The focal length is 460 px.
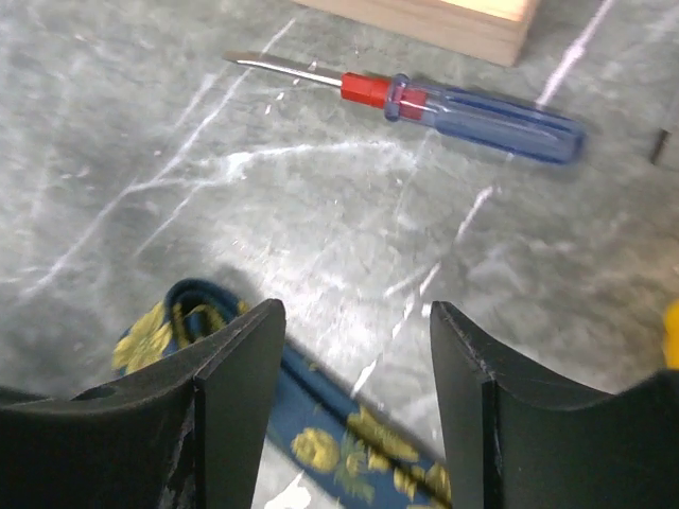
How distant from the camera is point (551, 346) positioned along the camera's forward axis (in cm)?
19.8

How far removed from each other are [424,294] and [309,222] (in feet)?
0.22

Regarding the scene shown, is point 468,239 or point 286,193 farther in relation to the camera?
point 286,193

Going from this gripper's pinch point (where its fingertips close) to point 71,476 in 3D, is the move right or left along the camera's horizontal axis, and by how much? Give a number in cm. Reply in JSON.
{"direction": "left", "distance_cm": 3.6}

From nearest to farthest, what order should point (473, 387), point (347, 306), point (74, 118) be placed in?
point (473, 387) → point (347, 306) → point (74, 118)

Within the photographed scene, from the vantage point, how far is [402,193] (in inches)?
8.36

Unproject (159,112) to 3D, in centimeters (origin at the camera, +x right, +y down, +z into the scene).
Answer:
(-9.4, -7.4, 24.8)

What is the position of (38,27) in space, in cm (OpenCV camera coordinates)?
(-16.7, -12.7, 26.7)

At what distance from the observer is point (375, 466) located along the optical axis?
0.707 ft

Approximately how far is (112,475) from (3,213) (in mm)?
292

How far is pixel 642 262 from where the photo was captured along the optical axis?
183mm

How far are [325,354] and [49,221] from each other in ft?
0.59

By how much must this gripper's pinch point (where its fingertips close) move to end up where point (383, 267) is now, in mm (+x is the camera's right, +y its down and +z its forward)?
(16, -12, 70)

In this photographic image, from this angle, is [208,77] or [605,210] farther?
[208,77]

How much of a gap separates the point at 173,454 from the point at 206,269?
0.18 metres

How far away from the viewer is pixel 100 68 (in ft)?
0.84

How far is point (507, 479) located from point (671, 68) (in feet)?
0.61

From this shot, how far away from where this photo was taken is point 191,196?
0.25 metres

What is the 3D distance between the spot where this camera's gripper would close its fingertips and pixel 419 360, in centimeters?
8.3

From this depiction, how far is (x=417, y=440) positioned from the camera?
0.22m

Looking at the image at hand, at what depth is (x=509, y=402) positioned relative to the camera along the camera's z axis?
6.4 centimetres

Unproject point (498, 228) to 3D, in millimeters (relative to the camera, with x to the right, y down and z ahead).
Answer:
(71, -12, 201)

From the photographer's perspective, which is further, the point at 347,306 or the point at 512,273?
the point at 347,306

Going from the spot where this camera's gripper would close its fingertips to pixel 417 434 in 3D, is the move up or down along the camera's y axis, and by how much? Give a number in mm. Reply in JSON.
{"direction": "down", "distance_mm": 70}

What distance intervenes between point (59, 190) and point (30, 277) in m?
0.06

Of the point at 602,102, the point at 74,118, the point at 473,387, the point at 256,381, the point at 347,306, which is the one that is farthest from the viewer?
the point at 74,118

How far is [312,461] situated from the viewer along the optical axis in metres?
0.23
